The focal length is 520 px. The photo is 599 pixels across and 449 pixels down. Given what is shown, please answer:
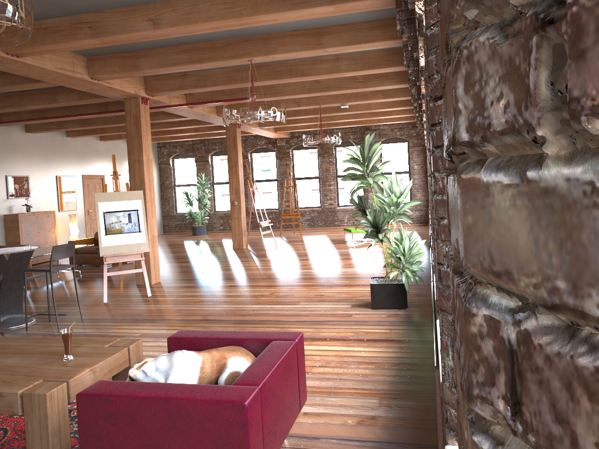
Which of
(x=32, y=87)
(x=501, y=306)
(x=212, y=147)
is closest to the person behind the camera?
(x=501, y=306)

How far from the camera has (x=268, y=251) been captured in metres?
12.1

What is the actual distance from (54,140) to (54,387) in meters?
12.1

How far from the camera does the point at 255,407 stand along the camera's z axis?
2.35 m

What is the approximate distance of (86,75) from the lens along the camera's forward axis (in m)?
6.95

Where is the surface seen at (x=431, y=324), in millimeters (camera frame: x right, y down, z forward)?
(1369, 1283, 5377)

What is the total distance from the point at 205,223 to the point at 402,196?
13.2 meters

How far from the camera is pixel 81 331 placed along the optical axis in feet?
19.3

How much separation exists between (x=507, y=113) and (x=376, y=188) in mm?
5725

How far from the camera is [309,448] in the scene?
2.99 meters

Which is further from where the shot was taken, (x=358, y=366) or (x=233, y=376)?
(x=358, y=366)

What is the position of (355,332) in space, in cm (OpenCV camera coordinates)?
(56, 133, 522)

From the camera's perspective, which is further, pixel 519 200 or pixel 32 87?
pixel 32 87

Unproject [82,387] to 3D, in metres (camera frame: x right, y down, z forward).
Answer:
(-1.20, 1.04, 2.86)

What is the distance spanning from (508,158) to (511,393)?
0.40 feet

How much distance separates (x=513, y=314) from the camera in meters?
0.26

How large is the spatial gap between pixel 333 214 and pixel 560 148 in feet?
55.6

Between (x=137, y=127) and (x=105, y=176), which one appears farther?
(x=105, y=176)

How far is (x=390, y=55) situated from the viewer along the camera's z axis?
745 cm

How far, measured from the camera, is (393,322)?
217 inches

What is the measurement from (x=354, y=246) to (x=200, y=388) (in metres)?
9.83

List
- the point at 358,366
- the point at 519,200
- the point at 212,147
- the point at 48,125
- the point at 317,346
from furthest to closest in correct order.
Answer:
the point at 212,147, the point at 48,125, the point at 317,346, the point at 358,366, the point at 519,200

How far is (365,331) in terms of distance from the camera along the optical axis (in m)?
5.26
